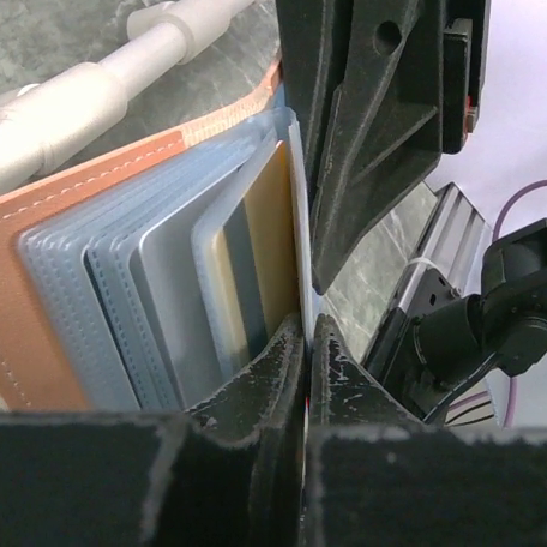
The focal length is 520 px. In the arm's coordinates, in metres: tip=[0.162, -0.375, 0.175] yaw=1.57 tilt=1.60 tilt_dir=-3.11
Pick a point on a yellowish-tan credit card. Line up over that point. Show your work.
Yellowish-tan credit card: at (271, 229)
Going straight down, the gripper lands at: (92, 465)
Offset right in the picture ≈ -0.023 m (measured in the arm's xy plane; from this camera angle, the point appears right of the landing spot)
Offset up in the picture ≈ 0.017 m
Picture right, in the arm's axes = (cos(yaw), sin(yaw)) = (cos(1.57), sin(1.57)) = (0.001, 1.000)
Picture up, in the arm's axes = (-sin(yaw), cos(yaw)) = (-1.000, 0.001)
Move = offset right · picture right + offset up · picture up = -0.023 · (0.001, 1.000) + 0.017 · (-1.000, 0.001) = (-0.017, -0.023) m
Goal = tip + move = (0.162, -0.375) + (-0.017, -0.023) = (0.145, -0.398) m
Length of the move = √((-0.017)² + (-0.023)²) = 0.029 m
Already lined up (within 0.02 m)? 0.029 ≥ 0.02, so no
